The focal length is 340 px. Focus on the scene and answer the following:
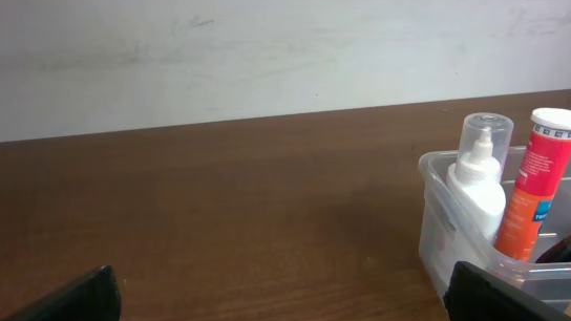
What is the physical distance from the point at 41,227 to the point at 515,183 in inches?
19.14

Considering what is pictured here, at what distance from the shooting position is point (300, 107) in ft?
2.073

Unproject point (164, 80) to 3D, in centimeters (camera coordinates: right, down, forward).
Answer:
(-20.7, -13.7, 58.2)

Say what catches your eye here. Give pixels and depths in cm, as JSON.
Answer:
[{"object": "orange tube", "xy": [537, 182], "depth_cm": 26.4}, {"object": "spray bottle", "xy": [479, 176], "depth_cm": 24.2}]

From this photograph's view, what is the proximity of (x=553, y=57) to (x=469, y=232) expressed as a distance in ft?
2.073

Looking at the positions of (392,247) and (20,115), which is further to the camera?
(20,115)

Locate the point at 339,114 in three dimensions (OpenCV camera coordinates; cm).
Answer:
(9.9, -8.3, 62.3)

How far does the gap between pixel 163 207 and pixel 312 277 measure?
20.6 cm

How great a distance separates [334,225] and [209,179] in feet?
0.600

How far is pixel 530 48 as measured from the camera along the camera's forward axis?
630mm

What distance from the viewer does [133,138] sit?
1.894 ft

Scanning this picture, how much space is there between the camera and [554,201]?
1.065 ft

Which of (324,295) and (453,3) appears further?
(453,3)

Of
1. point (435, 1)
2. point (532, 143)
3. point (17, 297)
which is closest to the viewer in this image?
point (532, 143)

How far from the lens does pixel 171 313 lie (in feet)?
0.927

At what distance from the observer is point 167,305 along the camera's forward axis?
0.289m

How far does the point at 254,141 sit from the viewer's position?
54.7 centimetres

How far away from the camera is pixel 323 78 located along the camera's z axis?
611 mm
